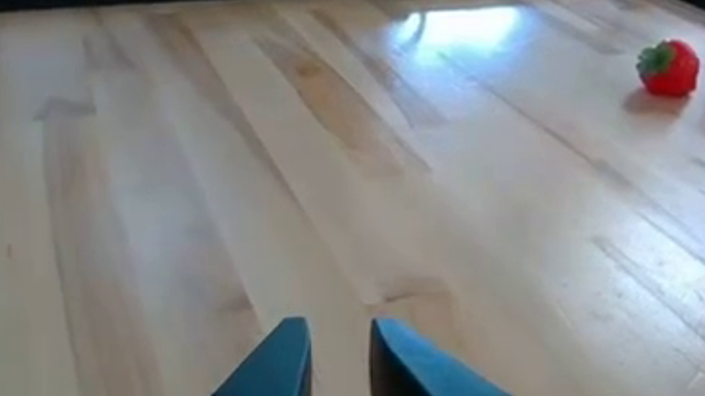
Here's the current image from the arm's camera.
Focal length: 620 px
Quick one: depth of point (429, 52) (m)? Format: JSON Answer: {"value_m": 0.529}
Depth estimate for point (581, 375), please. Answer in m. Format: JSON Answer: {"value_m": 0.248}
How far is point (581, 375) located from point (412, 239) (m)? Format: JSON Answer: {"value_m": 0.101}
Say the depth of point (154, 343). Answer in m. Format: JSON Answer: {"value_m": 0.237}
